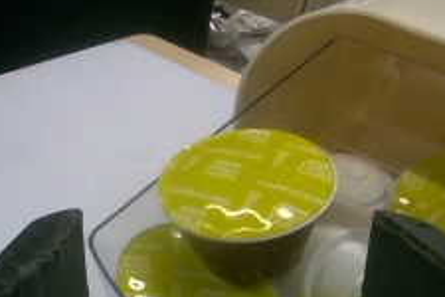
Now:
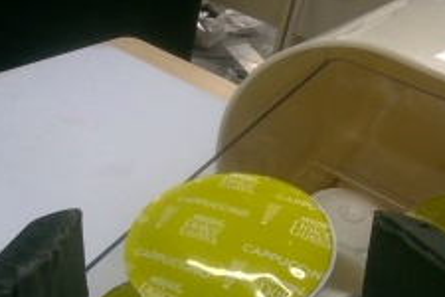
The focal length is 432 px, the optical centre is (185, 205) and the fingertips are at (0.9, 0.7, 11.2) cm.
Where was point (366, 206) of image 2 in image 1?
[369, 168]
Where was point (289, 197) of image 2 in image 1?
[297, 145]
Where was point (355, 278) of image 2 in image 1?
[356, 221]
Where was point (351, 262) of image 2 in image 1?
[352, 210]
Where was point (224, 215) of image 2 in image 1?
[241, 159]
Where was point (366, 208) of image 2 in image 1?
[369, 169]
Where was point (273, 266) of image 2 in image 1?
[284, 195]
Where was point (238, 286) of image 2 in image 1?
[253, 210]
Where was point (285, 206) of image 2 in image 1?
[294, 152]
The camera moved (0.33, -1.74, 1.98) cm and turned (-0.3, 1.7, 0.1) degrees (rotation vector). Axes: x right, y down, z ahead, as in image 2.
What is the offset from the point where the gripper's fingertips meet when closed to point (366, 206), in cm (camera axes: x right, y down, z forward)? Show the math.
Same point in image 1: (369, 168)
Lens distortion: small
With the camera's turn undone = (369, 168) rotated by (0.3, -1.7, -0.1) degrees = (354, 166)
Shift in y = 166 - 206 = -40 px
Pixels from centre = 166 - 205 = -39 px
Depth = (focal length * move down - pixels from centre * move ahead) / shift = (432 * (-1.74) - (-39) * 1.98) / (-40) = (-751.68 - (-77.22)) / (-40) = -674.46 / (-40) = 16.9 cm
Right of the camera = (x - centre x) * depth / focal length = (366 - 185) * 16.9 / 432 = 7.1 cm
Down from the camera = (y - centre y) * depth / focal length = (206 - 205) * 16.9 / 432 = 0.0 cm
Offset = (right, down, depth) - fingertips = (7.1, 0.0, 16.9) - (0.9, 0.7, 11.2) = (6.2, -0.7, 5.7) cm
If I closed now, would that point be between the fingertips? no
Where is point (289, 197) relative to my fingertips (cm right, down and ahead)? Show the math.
Same point in image 1: (297, 145)
Lens distortion: small
With the camera's turn undone = (297, 145) rotated by (0.3, -1.7, -0.1) degrees = (283, 143)
Shift in y = 143 - 197 = -54 px
Pixels from centre = 143 - 205 = -62 px
Depth = (focal length * move down - pixels from centre * move ahead) / shift = (432 * (-1.74) - (-62) * 1.98) / (-54) = (-751.68 - (-122.76)) / (-54) = -628.92 / (-54) = 11.6 cm
Right of the camera = (x - centre x) * depth / focal length = (289 - 185) * 11.6 / 432 = 2.8 cm
Down from the camera = (y - centre y) * depth / focal length = (197 - 205) * 11.6 / 432 = -0.2 cm
Offset = (right, down, depth) - fingertips = (2.8, -0.2, 11.6) - (0.9, 0.7, 11.2) = (1.9, -0.9, 0.4) cm
If I closed now, would that point be between the fingertips? maybe
